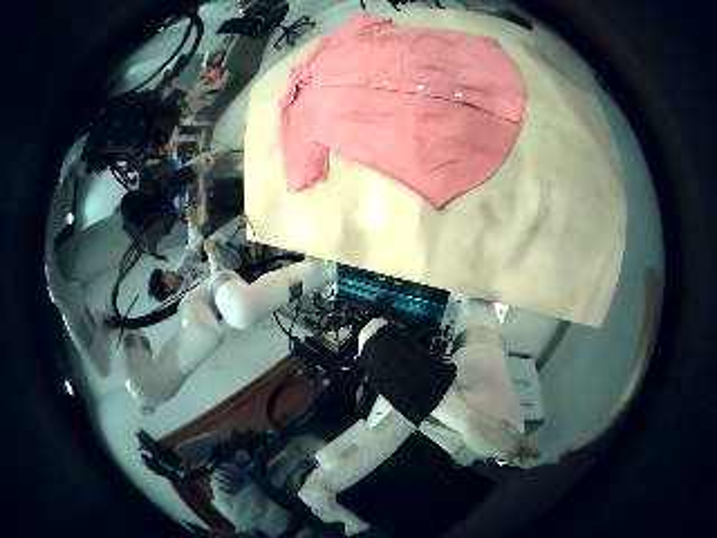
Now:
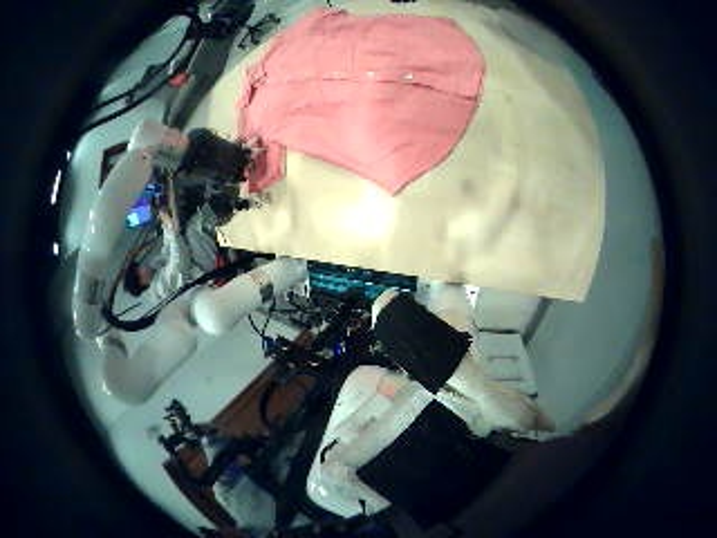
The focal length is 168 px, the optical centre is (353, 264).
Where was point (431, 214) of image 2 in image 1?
[470, 230]
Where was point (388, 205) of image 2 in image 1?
[430, 218]
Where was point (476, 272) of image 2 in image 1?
[506, 291]
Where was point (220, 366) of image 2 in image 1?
[230, 357]
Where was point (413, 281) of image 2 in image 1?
[445, 295]
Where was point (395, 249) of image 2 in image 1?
[432, 262]
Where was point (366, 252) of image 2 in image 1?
[401, 262]
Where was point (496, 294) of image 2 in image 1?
[516, 317]
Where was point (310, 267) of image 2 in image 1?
[340, 271]
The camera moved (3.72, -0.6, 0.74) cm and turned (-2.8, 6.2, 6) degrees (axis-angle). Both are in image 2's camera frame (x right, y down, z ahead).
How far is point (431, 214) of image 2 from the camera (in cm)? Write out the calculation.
Match in image 1: (470, 230)
Lens distortion: too large to triangulate
Estimated depth: about 27.2 cm
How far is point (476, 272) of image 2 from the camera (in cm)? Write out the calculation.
Match in image 1: (506, 291)
Lens distortion: too large to triangulate
Estimated depth: about 26.9 cm
